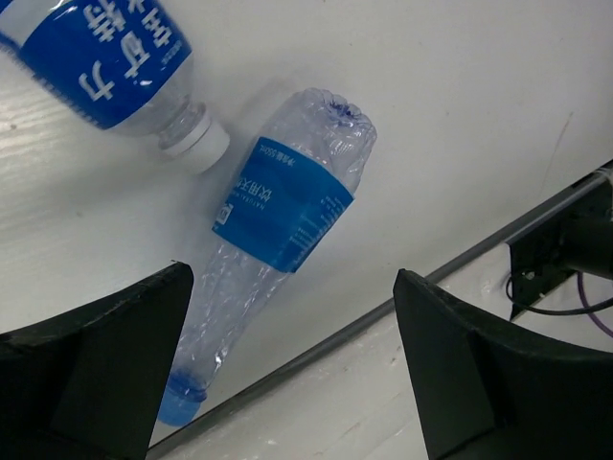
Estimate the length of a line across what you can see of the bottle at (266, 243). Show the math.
Actual size ≈ 22.4 cm
Endpoints: (173, 425), (341, 97)
Size in pixels = √((341 − 173)² + (425 − 97)²) = 369 px
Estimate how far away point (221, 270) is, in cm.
24.9
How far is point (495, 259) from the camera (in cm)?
38.8
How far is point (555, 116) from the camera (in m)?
0.40
